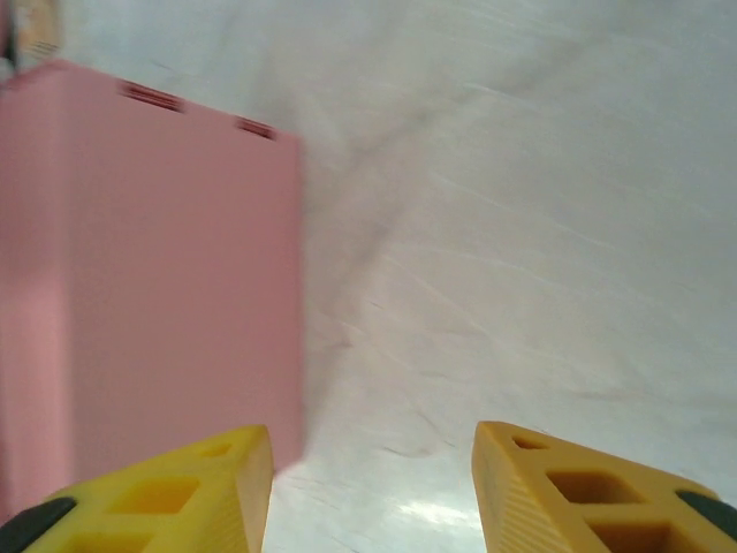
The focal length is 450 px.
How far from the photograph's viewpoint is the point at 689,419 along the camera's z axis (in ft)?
0.427

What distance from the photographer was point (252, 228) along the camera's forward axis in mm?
183

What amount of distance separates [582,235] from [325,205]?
0.105 meters

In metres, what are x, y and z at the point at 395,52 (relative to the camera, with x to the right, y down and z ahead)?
(0.013, -0.089, 0.178)

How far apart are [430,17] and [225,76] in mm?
116

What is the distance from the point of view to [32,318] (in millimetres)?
135

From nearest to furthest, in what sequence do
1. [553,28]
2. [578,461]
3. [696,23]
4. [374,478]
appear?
[578,461] → [696,23] → [553,28] → [374,478]

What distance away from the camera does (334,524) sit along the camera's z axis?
20.3 centimetres

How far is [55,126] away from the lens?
0.405 ft

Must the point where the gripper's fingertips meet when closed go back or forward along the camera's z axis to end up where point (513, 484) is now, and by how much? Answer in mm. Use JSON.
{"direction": "back", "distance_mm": 24}

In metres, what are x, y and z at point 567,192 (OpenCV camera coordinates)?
(0.066, -0.028, 0.146)

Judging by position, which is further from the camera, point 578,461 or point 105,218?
point 105,218

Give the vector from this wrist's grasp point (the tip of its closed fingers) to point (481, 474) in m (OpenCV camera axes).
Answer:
(0.022, 0.003, -0.006)

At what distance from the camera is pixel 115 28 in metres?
0.287

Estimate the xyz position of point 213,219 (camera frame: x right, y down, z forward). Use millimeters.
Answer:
(-55, -22, 167)

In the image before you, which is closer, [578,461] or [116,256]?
[578,461]

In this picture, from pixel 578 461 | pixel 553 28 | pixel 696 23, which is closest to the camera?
pixel 578 461

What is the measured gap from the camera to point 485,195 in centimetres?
16.1

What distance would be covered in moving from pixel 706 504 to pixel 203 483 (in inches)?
2.77

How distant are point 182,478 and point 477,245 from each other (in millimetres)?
123

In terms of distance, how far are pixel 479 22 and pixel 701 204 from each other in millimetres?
95

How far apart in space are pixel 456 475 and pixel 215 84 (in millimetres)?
219

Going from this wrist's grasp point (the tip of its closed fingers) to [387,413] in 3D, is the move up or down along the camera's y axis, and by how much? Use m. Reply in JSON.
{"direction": "down", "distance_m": 0.020}

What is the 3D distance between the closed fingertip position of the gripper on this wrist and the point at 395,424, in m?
0.095

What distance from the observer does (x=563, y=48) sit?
0.145 meters

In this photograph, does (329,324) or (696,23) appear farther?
(329,324)

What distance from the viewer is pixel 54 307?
5.03 inches
